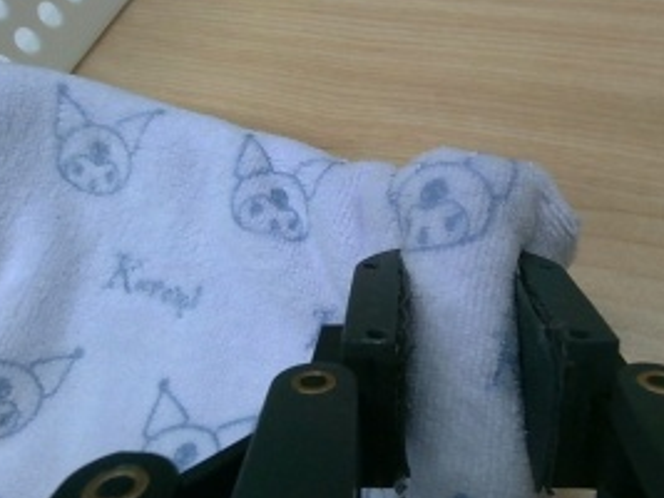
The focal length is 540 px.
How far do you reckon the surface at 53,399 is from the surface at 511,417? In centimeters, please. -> 8.7 cm.
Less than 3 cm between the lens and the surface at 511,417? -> No.
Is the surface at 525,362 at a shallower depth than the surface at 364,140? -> Yes.
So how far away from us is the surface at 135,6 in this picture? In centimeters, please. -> 26.3 cm.
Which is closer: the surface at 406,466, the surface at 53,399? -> The surface at 406,466.
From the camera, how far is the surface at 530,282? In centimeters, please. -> 8.0 cm.
